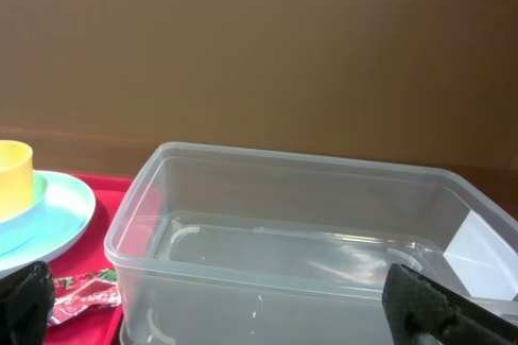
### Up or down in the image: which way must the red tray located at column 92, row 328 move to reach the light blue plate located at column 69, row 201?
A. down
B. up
B. up

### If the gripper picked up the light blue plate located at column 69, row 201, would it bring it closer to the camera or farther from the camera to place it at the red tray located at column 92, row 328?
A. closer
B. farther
A. closer

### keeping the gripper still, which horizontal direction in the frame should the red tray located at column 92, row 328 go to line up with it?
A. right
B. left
A. right

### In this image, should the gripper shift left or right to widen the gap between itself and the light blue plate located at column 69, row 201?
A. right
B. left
A. right

